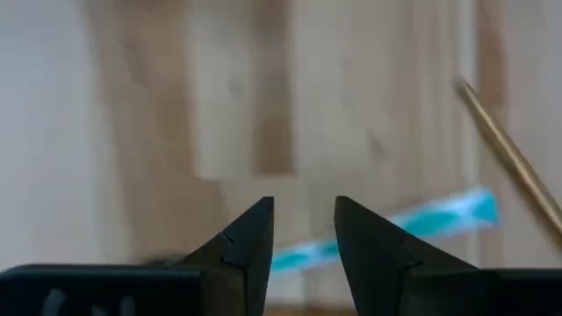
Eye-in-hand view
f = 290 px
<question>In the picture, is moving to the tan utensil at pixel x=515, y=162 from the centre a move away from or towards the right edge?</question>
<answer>towards</answer>
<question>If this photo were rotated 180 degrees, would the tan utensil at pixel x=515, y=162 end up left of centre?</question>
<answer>yes</answer>
